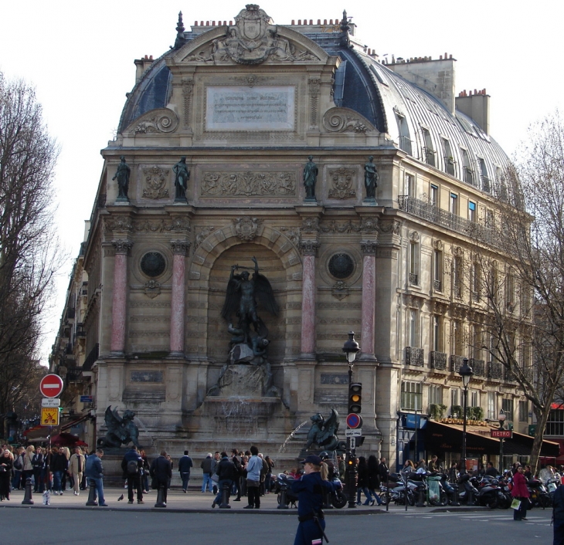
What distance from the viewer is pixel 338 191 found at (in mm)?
58625

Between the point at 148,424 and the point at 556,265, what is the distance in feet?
58.4

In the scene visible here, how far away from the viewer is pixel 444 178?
221 feet

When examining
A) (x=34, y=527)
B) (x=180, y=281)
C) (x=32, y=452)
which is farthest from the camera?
(x=180, y=281)

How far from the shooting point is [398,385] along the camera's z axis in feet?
198

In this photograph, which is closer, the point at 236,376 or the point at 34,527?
the point at 34,527

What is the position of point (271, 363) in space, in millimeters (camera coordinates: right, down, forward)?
(-446, 3916, 59500)

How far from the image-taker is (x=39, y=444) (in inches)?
3078

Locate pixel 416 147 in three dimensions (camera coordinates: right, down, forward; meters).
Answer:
(6.27, -5.81, 64.75)

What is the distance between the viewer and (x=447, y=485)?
4609 cm

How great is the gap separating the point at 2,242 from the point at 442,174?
2264cm

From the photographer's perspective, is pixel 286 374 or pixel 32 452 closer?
pixel 32 452

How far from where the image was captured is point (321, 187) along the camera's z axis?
5875 centimetres

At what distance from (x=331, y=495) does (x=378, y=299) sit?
2000cm

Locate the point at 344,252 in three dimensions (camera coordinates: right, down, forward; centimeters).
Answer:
(265, -83, 5853)

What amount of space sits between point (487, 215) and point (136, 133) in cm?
2143

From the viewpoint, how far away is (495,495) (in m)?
46.4

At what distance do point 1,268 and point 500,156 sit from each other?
3359cm

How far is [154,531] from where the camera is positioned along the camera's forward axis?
98.9ft

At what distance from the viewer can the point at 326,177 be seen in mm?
58719

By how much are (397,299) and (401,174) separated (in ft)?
18.8

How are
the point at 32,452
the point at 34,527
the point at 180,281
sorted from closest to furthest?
1. the point at 34,527
2. the point at 32,452
3. the point at 180,281
